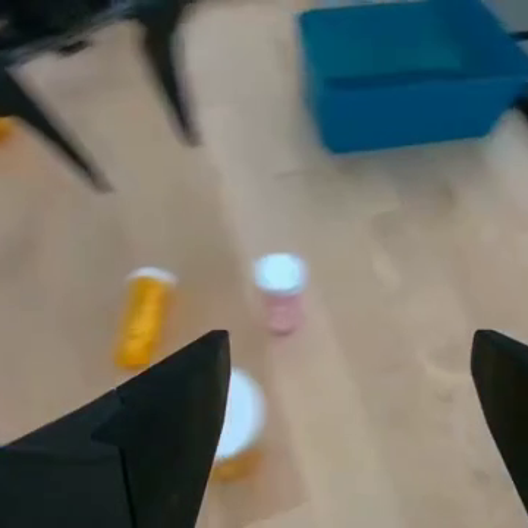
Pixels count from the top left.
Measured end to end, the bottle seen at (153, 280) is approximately 6.4 cm.
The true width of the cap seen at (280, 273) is 2.9 cm.
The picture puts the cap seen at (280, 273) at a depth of 27.0 cm.
